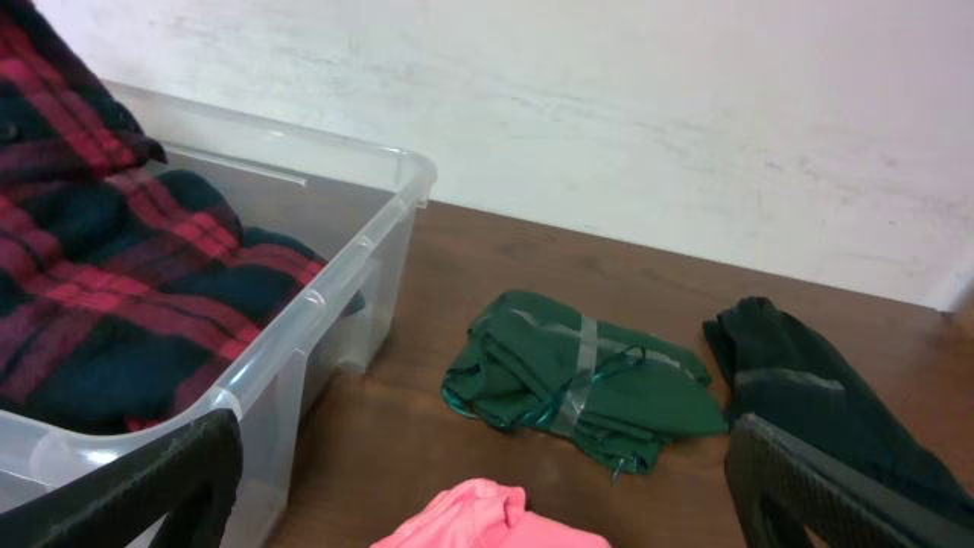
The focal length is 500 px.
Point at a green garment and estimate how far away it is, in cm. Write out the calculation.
Pixel: (641, 379)
Edges: (469, 343), (716, 433)
Apparent span = sqrt((716 - 469)^2 + (433 - 343)^2) = 263 px
Actual span ≈ 16.6 cm
Distance = focal length * actual span / apparent span = 500 * 16.6 / 263 = 31.6 cm
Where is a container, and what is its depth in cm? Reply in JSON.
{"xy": [323, 187], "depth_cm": 35.9}
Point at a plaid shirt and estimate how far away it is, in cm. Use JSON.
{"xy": [146, 286], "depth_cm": 23.6}
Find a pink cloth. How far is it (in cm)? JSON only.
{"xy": [475, 516], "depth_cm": 23.2}
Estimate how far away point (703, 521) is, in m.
0.293
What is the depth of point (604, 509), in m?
0.289
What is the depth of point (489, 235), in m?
0.569
